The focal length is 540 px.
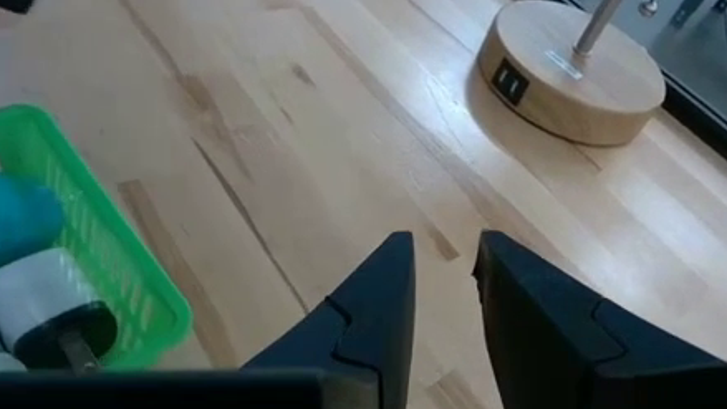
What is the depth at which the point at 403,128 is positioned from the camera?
1.099 ft

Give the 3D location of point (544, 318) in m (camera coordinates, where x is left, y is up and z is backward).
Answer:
(-0.024, -0.015, -0.070)

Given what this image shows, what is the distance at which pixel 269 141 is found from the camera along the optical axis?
0.986 feet

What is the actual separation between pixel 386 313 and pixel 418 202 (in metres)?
0.23

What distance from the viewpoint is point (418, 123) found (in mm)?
342

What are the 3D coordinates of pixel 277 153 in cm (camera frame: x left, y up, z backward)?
(4.6, 2.8, -29.7)

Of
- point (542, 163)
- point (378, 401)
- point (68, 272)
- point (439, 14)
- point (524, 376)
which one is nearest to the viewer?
point (378, 401)

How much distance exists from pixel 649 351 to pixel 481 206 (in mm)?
253

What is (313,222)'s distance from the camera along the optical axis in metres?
0.27

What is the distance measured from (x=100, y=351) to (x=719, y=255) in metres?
0.35

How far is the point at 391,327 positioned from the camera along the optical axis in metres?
0.07

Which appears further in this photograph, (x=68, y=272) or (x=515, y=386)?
(x=68, y=272)

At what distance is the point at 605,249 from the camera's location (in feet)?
1.02

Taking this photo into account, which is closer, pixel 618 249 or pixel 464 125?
pixel 618 249

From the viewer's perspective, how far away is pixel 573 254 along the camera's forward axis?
303mm

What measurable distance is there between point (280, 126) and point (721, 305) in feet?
0.91

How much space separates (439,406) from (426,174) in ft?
0.43

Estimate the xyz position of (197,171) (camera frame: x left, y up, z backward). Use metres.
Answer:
(0.082, 0.017, -0.277)

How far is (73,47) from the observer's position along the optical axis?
0.31 m

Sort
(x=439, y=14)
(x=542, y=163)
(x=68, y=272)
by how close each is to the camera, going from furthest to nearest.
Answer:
1. (x=439, y=14)
2. (x=542, y=163)
3. (x=68, y=272)

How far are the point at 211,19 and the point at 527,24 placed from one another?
229 mm

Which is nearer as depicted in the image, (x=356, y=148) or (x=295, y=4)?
(x=356, y=148)

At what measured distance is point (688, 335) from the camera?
0.933 ft
